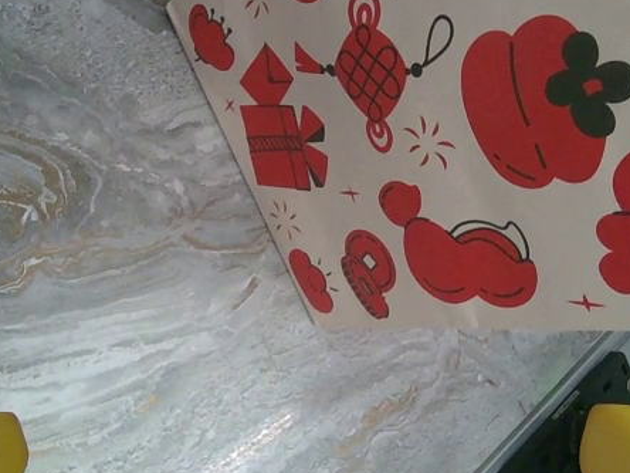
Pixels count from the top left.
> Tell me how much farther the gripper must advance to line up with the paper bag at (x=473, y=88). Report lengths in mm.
136
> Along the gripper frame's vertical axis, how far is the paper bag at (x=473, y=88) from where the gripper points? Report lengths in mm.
up by 31
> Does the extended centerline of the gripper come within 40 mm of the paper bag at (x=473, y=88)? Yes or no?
no
